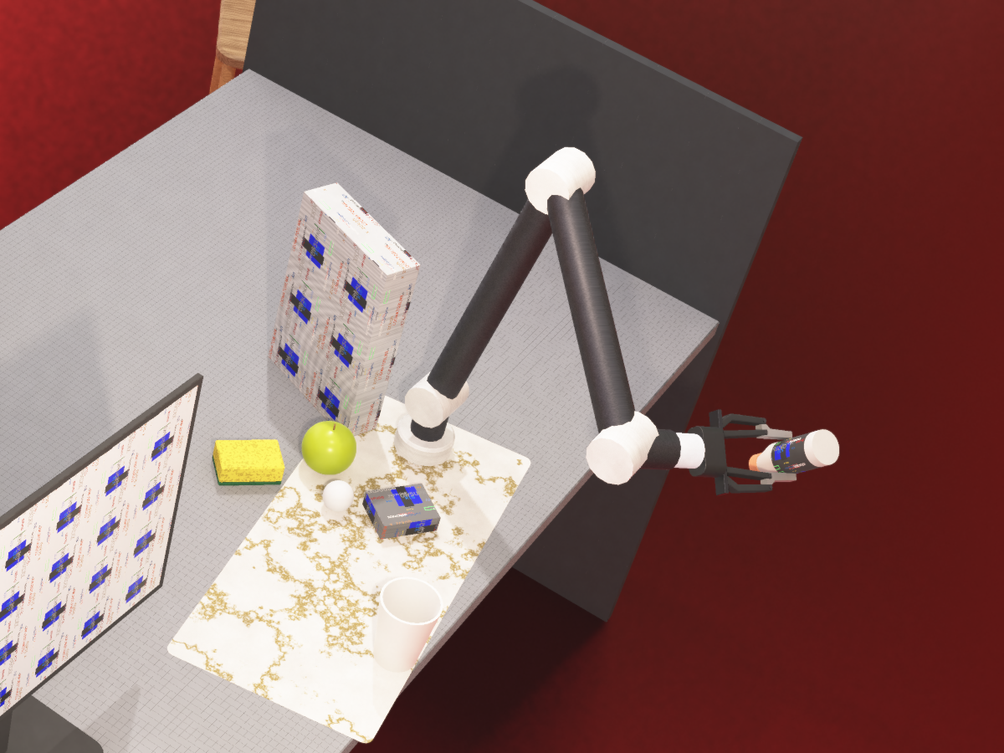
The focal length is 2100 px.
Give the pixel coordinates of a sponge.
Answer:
(248,463)

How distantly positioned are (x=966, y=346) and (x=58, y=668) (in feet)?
9.52

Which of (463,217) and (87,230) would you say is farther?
(463,217)

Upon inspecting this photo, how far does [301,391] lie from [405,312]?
0.820 ft

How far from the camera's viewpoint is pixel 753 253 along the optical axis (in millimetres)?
3340

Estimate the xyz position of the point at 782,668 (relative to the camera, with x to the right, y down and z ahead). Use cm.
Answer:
(52.2, 54.4, 391.2)

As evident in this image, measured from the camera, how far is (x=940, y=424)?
4589mm

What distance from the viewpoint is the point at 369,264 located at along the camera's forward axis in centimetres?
284.0

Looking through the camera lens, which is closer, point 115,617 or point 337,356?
point 115,617

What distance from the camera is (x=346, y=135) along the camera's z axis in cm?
358.5

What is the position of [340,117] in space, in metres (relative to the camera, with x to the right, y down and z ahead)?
(-0.277, -0.445, 3.617)

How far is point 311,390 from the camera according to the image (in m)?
3.04

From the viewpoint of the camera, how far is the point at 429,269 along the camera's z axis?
11.014ft

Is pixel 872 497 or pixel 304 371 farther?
pixel 872 497

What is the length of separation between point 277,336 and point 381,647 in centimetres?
58.6

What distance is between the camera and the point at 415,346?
3.20 meters

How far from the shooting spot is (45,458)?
284.1 cm

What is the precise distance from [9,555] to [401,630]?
2.022ft

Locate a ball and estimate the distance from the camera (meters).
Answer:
[338,495], 2.868 meters
